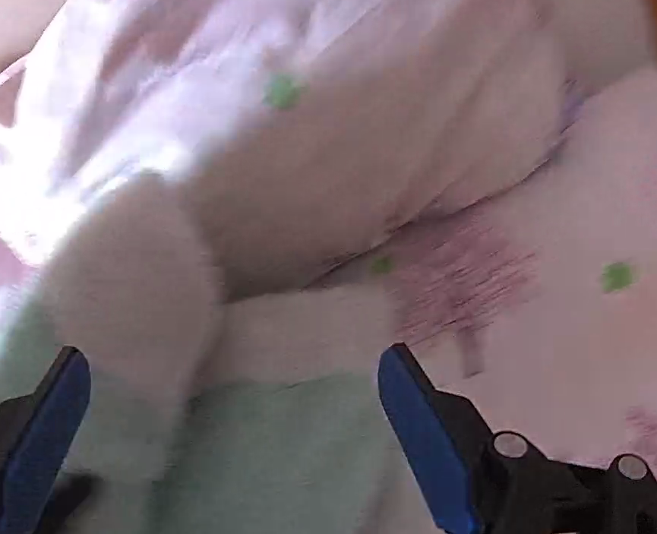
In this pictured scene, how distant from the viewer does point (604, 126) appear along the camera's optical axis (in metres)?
0.348

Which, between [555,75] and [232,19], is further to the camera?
[555,75]

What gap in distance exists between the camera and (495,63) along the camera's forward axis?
277 millimetres

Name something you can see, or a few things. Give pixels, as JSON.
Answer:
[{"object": "garment", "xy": [260, 469]}]

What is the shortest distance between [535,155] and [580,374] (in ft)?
0.552

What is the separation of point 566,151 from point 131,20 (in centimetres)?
35.3

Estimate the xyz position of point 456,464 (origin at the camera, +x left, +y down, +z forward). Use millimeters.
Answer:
(-25, 36, 79)

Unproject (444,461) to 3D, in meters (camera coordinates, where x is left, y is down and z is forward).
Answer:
(-0.024, 0.037, 0.083)

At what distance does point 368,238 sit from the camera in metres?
0.348

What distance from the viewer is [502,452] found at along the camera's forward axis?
3.08 inches

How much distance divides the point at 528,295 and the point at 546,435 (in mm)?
100

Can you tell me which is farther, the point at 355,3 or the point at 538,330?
the point at 538,330

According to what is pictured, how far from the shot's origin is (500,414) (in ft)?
0.887

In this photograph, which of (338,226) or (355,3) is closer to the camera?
(355,3)

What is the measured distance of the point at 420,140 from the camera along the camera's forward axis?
0.980 ft

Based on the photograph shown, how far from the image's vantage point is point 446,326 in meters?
0.311

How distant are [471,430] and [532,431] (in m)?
0.204

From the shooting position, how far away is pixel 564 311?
0.943 ft
